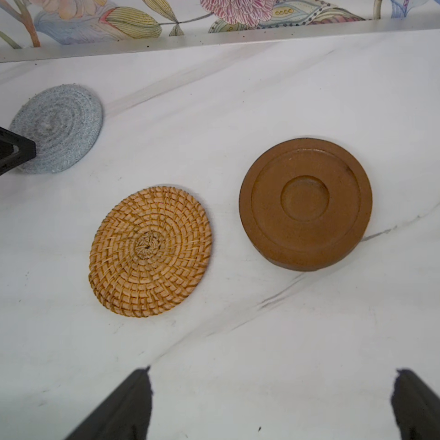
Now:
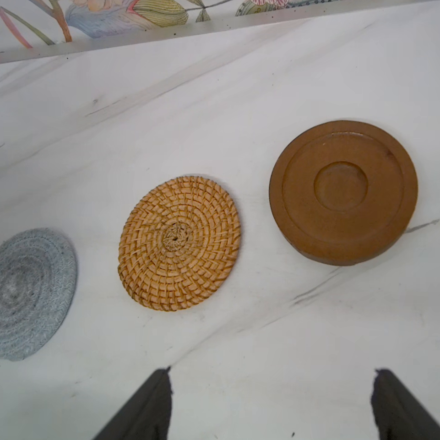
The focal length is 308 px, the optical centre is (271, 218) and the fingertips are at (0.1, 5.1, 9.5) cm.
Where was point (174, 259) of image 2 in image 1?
[146, 266]
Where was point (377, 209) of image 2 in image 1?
[337, 219]
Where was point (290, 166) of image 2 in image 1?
[258, 179]
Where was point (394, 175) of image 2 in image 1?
[352, 189]
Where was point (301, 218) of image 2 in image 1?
[269, 227]
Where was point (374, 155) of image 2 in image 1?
[335, 171]
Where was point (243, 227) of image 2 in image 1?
[214, 236]
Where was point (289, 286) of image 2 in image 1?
[257, 291]
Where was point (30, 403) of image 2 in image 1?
out of view
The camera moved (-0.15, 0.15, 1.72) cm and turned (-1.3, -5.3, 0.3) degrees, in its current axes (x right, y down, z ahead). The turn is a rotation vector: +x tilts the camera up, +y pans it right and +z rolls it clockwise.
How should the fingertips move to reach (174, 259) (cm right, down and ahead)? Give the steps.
Same point in image 1: (146, 266)
Lens distortion: small
With the camera's turn undone = (146, 266) rotated by (1.3, 5.3, -0.3) degrees = (179, 258)
Shift in x = 179 - 174 = 5 px, too small to triangulate
Estimated depth ≈ 24.5 cm
Right of the camera ≈ -7.7 cm
Down from the camera ≈ 3.1 cm
Offset = (right, down, depth) - fingertips = (-7.7, 3.1, 24.5) - (0.1, 5.1, 9.5) = (-7.8, -2.0, 15.0) cm
Is that point where the fingertips would close? no
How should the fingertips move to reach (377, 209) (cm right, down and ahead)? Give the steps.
Same point in image 1: (337, 219)
Lens distortion: small
With the camera's turn undone = (337, 219) rotated by (1.3, 5.3, -0.3) degrees = (367, 212)
Shift in x = 367 - 377 = -10 px
Pixels from centre = 367 - 271 = 96 px
Depth = (focal length * move right - pixels from centre * move ahead) / shift = (308 * (-0.15) - 96 * 1.72) / (-10) = (-46.2 - 165.12) / (-10) = -211.32 / (-10) = 21.1 cm
Right of the camera = (x - centre x) * depth / focal length = (377 - 271) * 21.1 / 308 = 7.3 cm
Down from the camera = (y - centre y) * depth / focal length = (209 - 218) * 21.1 / 308 = -0.6 cm
Offset = (right, down, depth) - fingertips = (7.3, -0.6, 21.1) - (0.1, 5.1, 9.5) = (7.2, -5.7, 11.6) cm
Is that point where the fingertips would close? no
